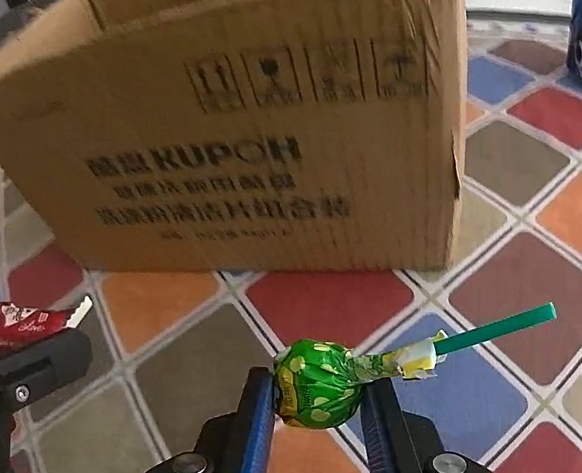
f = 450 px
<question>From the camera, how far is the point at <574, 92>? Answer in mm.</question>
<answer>297 mm.</answer>
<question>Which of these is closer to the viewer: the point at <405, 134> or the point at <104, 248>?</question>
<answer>The point at <405, 134>.</answer>
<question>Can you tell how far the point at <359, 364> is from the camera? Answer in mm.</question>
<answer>106 mm.</answer>
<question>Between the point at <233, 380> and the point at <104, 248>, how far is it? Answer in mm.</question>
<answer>112 mm.</answer>
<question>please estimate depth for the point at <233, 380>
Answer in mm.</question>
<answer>206 mm.</answer>
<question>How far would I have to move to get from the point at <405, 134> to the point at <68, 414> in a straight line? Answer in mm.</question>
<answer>218 mm.</answer>
